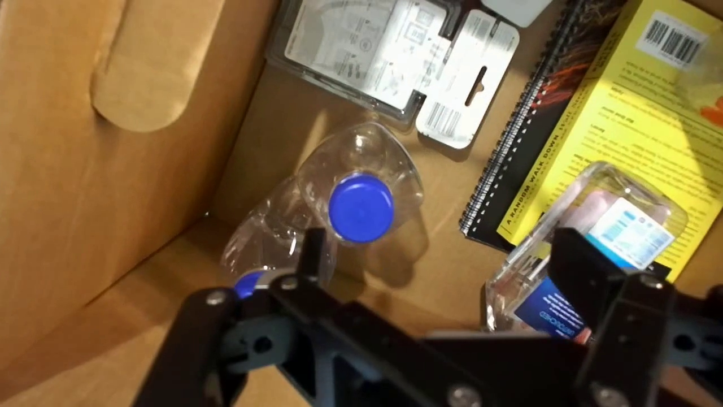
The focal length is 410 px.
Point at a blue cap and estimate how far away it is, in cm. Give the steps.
Location: (361, 207)
Edge pixels: (361, 173), (361, 243)
Apparent size = 243 - 173 = 70 px
Real size ~ 3.3 cm
Distance from the camera = focal length * real size / apparent size = 410 * 3.3 / 70 = 19.3 cm
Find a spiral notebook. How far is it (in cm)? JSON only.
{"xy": [497, 170], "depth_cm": 35.5}
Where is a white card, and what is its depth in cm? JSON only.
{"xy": [361, 51], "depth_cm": 32.1}
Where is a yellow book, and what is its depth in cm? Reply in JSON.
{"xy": [638, 130], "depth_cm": 31.1}
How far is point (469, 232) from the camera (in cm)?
37.0
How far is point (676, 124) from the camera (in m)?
0.309
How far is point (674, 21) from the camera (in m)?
0.292
